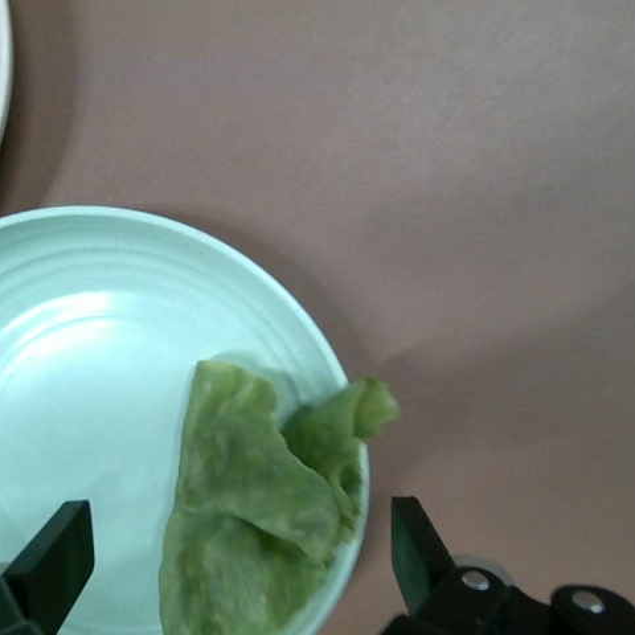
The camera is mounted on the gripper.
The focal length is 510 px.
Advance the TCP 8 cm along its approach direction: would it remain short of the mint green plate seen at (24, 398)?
no

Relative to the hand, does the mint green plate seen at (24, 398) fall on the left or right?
left

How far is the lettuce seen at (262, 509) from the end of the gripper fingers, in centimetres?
about 0.8 cm

